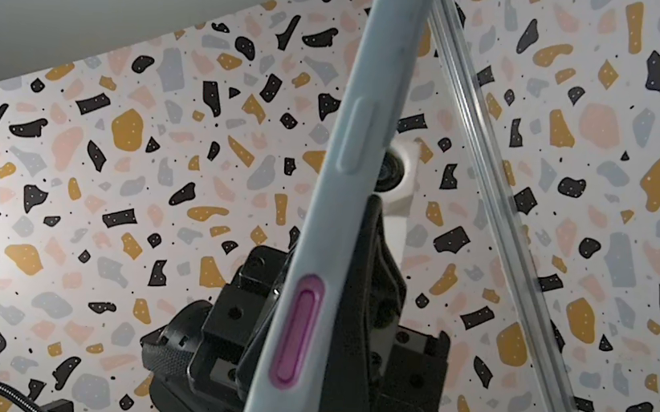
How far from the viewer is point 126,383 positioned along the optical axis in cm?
77.6

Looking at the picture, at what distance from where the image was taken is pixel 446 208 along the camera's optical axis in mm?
959

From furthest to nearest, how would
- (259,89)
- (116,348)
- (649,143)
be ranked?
(259,89)
(116,348)
(649,143)

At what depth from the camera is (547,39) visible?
2.740ft

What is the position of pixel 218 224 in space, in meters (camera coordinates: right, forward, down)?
(-0.187, 0.872, 0.032)

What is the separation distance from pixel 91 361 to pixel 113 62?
0.464m

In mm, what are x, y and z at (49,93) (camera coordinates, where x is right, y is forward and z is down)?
(-462, 850, -172)

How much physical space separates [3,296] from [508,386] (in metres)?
0.820

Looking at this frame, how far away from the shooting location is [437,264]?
0.937 m

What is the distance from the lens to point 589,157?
0.804 meters

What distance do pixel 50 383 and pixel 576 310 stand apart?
2.628 ft

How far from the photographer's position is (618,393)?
32.41 inches

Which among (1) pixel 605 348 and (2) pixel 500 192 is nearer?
(1) pixel 605 348

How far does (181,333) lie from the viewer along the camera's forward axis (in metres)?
0.301

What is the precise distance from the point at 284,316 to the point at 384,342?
0.404 feet

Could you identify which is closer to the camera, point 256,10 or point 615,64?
point 615,64

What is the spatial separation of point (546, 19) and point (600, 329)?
1.330 ft

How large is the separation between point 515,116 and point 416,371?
29.41 inches

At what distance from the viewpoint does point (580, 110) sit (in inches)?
31.73

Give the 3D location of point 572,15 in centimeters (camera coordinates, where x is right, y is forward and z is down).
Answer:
(29.0, 79.2, -21.3)

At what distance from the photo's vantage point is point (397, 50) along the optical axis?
133 millimetres

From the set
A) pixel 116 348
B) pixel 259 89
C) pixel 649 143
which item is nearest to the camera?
pixel 649 143

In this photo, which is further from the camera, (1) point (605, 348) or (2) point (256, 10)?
(2) point (256, 10)
